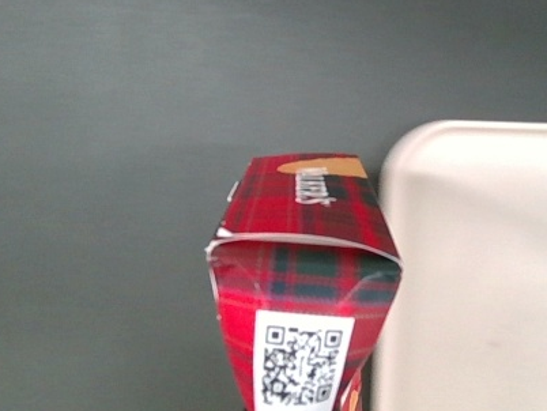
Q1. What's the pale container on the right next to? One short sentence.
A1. It's next to a red tartan box.

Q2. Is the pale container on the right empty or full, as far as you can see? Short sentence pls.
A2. The part of it in view is empty.

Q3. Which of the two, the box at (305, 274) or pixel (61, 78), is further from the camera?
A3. Pixel (61, 78).

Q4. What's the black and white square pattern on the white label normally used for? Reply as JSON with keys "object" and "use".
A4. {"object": "QR code", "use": "scanned with a camera to read a link or other data"}

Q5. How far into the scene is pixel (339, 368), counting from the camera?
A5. Looks like 4.1 inches.

